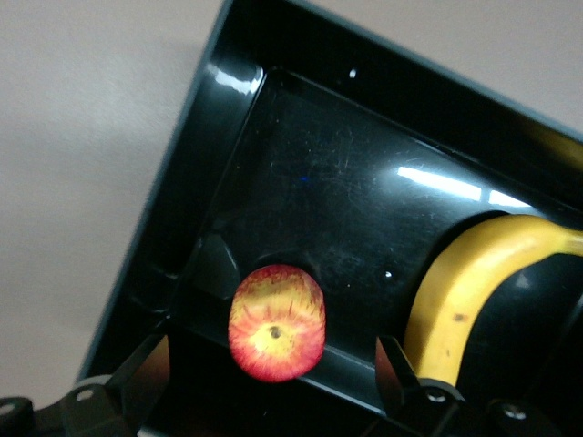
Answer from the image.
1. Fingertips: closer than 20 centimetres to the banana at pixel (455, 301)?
Yes.
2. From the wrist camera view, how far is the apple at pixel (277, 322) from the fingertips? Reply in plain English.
Approximately 5.7 centimetres.
